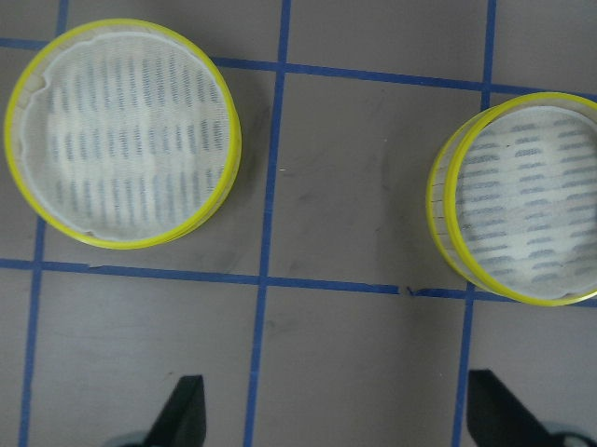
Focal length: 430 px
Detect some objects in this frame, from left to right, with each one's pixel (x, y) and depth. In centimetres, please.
- yellow rimmed round container: [120, 133], 44.8 cm
- yellow rimmed round container: [511, 199], 48.0 cm

